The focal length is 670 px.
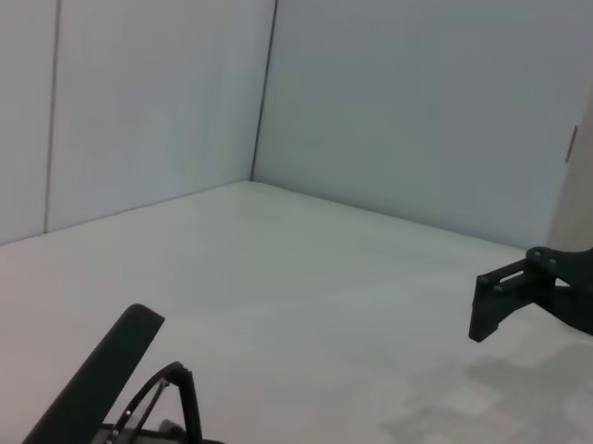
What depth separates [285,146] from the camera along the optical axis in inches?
35.74

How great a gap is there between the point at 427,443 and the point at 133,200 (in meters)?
0.420

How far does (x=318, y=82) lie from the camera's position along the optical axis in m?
0.872

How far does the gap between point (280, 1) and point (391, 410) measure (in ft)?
2.016

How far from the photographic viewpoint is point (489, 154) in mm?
816

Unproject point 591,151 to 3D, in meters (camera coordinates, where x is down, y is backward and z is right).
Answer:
(-0.082, -0.791, 0.341)

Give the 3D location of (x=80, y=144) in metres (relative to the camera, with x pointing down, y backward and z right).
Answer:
(-0.068, -0.593, -0.189)

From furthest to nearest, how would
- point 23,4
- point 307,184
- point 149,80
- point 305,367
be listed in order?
point 307,184 → point 149,80 → point 23,4 → point 305,367

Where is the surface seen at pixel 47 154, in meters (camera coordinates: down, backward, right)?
(-0.056, -0.558, -0.205)

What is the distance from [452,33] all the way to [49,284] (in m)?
0.545

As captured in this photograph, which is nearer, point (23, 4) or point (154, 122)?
point (23, 4)

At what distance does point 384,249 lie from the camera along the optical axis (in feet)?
2.377

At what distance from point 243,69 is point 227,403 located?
1.767ft

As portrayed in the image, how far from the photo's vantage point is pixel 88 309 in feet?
1.525

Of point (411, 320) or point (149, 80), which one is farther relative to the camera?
point (149, 80)

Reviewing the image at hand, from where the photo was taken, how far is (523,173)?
80.7cm

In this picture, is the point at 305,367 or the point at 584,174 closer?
the point at 305,367

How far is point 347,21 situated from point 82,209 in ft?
1.367

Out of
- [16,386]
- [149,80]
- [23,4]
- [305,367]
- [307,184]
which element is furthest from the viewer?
[307,184]

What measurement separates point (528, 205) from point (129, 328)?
2.120 ft

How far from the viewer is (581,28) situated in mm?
752

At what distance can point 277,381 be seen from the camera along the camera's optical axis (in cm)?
41.4

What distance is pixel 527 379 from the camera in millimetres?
477
